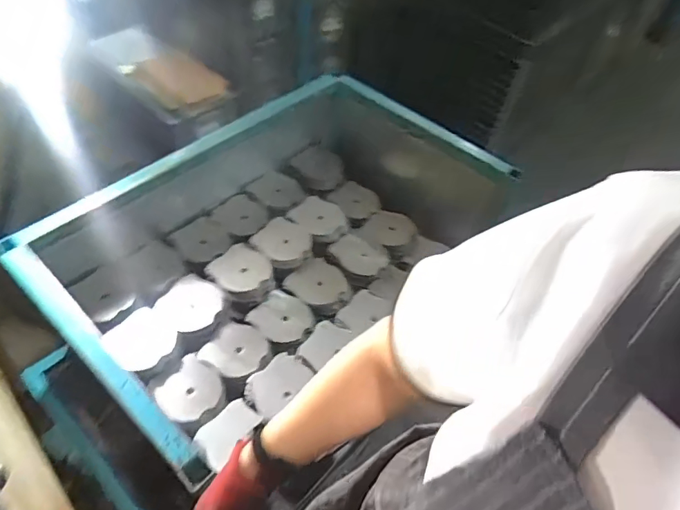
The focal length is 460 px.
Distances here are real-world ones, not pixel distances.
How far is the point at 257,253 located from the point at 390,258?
383mm

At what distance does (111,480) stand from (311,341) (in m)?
0.55

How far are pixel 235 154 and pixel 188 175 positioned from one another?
0.493 feet

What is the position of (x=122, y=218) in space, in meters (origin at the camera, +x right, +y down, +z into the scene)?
(-0.532, -0.089, 1.127)

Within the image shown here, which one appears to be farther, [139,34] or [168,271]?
[139,34]

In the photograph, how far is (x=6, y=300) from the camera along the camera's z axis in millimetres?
1203

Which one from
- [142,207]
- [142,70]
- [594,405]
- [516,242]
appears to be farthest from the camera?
[142,70]

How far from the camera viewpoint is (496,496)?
0.21 m

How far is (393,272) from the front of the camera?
1320mm

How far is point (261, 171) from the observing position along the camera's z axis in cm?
142.2

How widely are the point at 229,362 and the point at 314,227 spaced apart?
46.5 cm

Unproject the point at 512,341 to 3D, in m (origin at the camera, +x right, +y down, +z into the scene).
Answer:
(0.086, 0.043, 0.230)

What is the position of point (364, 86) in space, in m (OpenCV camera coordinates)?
(0.072, -0.498, 1.357)

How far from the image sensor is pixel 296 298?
1.20 m

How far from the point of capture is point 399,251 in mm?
1380

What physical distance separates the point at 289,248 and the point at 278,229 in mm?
68

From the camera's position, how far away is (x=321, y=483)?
610mm

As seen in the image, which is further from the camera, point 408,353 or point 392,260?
point 392,260

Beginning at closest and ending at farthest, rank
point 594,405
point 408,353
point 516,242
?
point 594,405
point 516,242
point 408,353

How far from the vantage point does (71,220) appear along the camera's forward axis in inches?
40.76

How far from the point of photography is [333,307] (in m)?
1.22

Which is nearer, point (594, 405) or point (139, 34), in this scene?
point (594, 405)

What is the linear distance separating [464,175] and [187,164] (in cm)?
93.9
